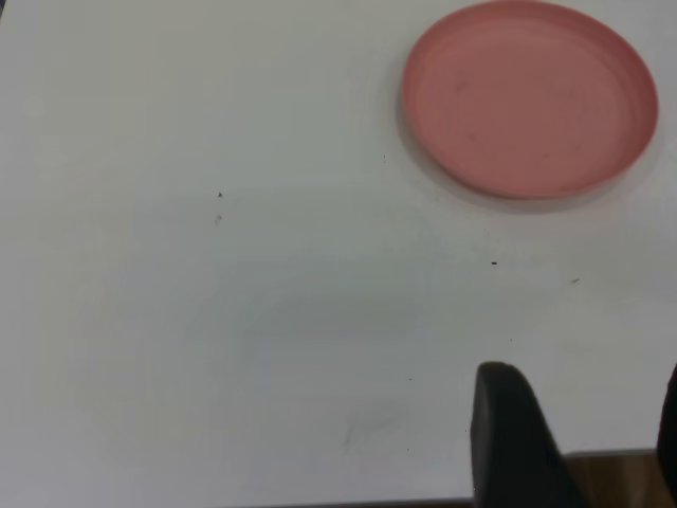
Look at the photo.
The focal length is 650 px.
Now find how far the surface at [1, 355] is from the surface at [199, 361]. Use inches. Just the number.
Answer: 5.3
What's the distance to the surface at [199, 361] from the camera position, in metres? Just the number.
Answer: 0.444
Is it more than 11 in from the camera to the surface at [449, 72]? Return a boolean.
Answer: true
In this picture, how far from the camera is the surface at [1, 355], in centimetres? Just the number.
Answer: 44.8
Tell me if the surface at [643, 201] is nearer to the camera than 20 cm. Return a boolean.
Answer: false
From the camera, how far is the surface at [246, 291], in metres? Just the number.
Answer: 0.466
